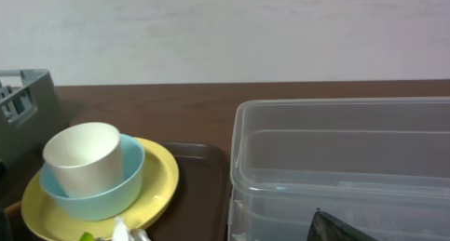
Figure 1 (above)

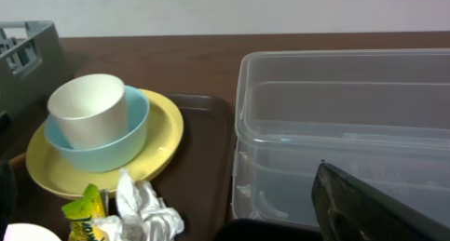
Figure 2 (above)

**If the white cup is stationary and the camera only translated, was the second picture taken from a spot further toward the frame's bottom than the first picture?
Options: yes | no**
yes

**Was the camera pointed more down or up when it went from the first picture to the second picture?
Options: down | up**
down

